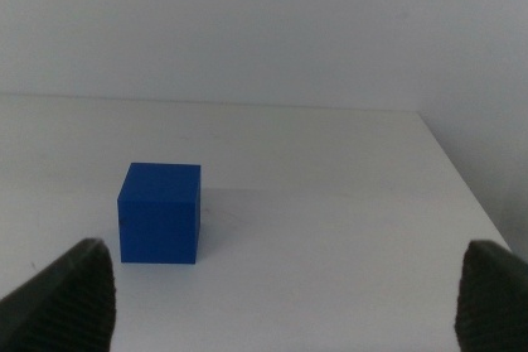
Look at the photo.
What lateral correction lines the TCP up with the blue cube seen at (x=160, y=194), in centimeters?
7.1 centimeters to the left

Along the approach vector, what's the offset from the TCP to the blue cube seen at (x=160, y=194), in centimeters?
approximately 23.7 centimeters

